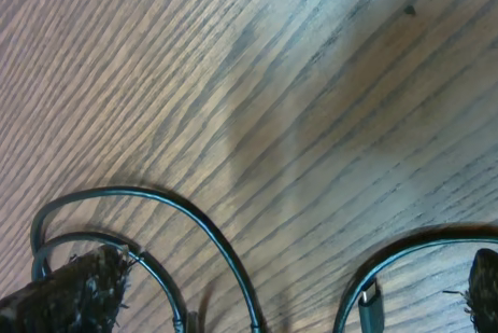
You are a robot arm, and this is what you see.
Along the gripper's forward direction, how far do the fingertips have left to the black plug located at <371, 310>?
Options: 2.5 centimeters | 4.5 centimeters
4.5 centimeters
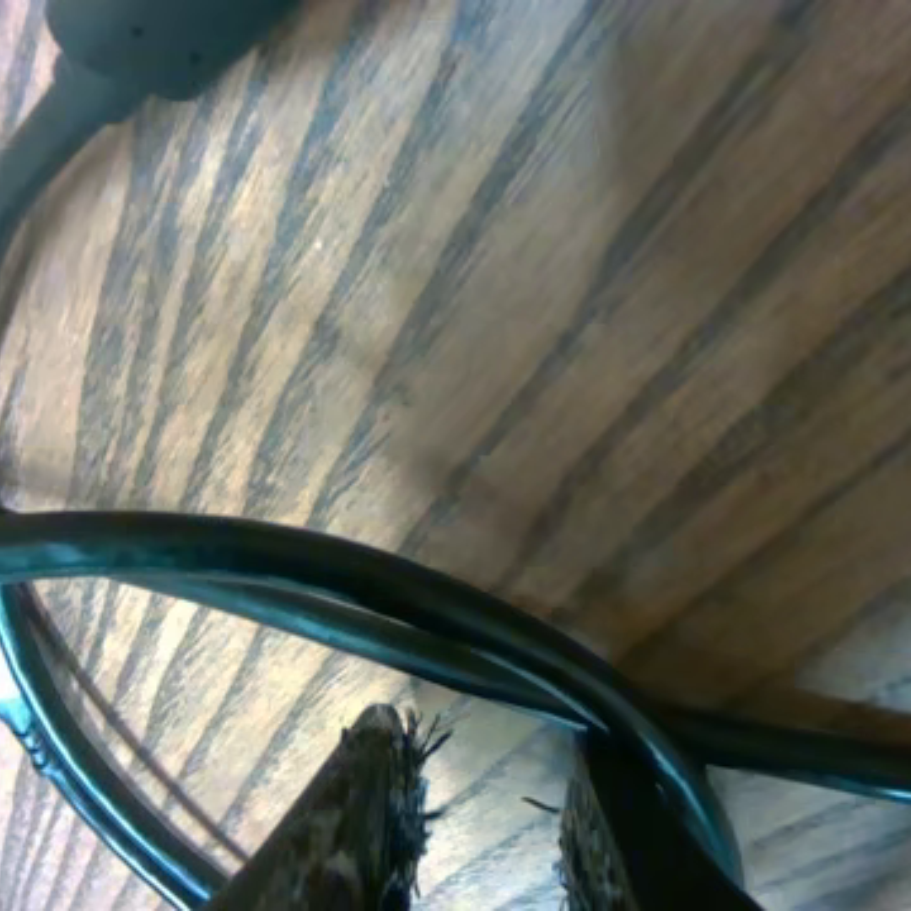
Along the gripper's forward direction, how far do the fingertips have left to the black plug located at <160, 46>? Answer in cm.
0.9 centimeters
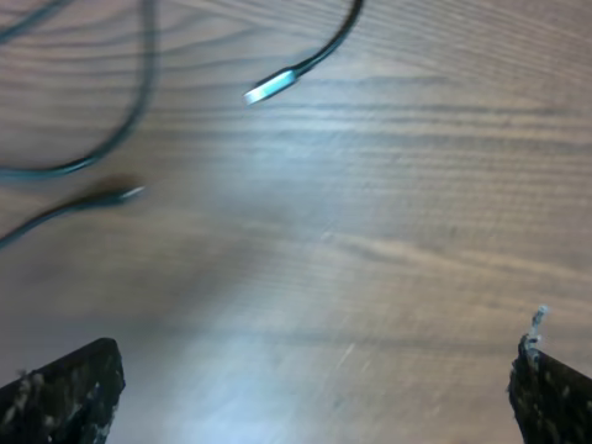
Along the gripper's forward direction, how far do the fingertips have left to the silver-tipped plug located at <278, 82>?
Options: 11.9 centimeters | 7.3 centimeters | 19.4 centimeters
19.4 centimeters
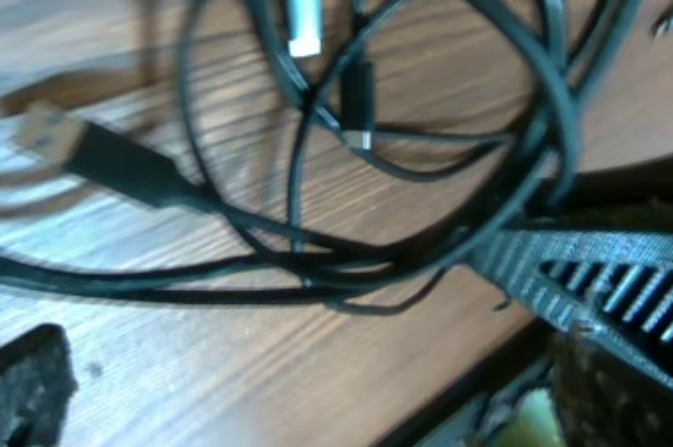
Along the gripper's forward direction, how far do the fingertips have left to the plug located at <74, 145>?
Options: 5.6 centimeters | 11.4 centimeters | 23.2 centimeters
5.6 centimeters
